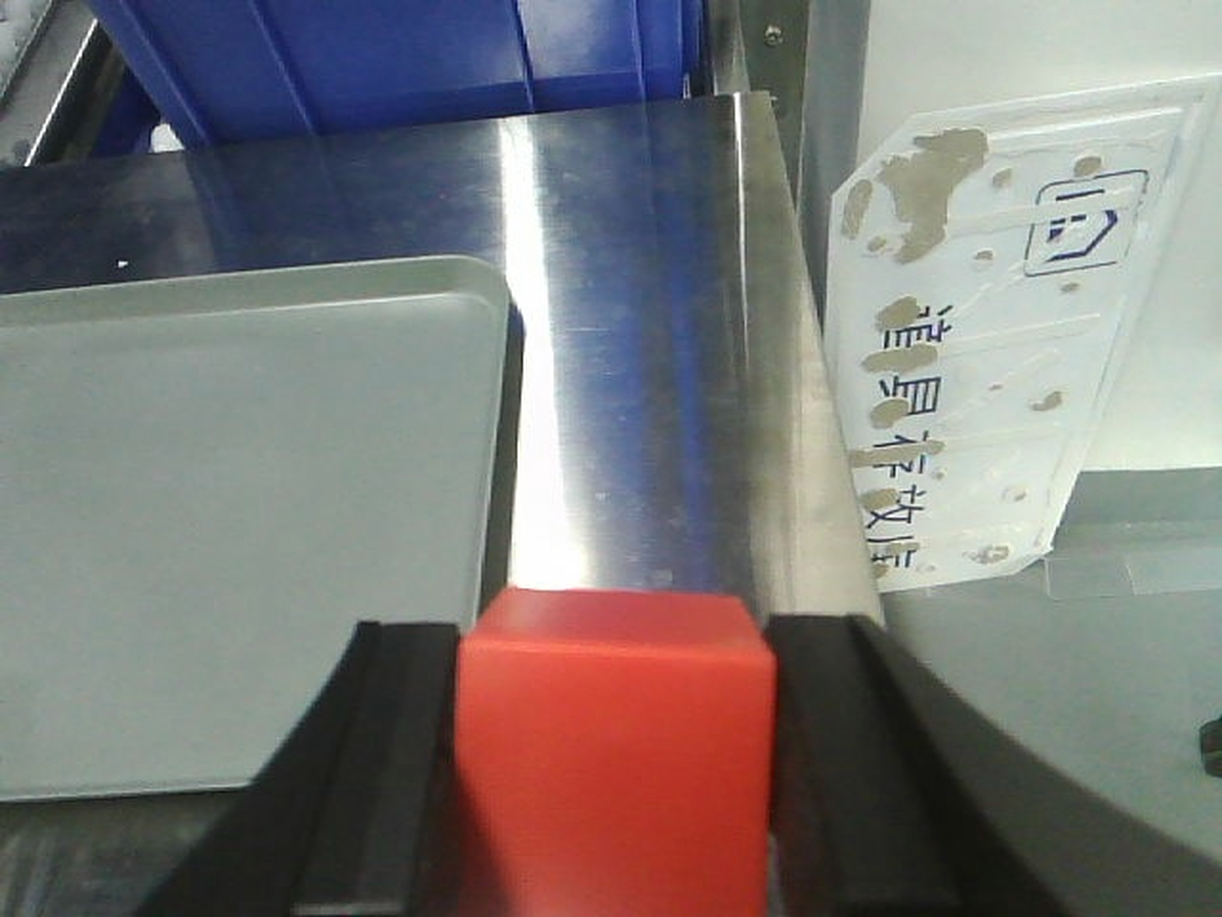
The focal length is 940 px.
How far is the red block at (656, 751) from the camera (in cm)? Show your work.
Real span ~ 3.2 cm
Opposite edges: (455, 751), (772, 751)
Apparent span = 772 - 455 = 317 px
Depth = focal length * real span / apparent span = 940 * 3.2 / 317 = 9.5 cm
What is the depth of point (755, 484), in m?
0.35
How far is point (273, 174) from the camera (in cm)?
54.4
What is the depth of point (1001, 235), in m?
0.84
